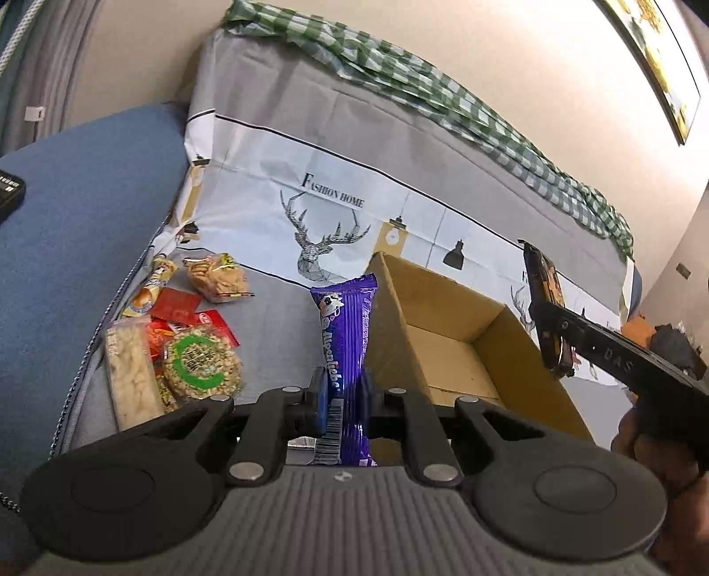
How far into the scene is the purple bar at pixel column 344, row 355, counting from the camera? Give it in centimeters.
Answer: 15.3cm
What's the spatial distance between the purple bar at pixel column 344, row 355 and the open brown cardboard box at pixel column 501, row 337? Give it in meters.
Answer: 0.479m
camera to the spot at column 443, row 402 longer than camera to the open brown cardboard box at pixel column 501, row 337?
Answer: nope
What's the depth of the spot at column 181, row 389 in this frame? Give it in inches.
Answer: 10.5in
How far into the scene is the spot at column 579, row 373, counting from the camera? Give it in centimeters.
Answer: 82.5cm
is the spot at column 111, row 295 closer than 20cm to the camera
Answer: nope
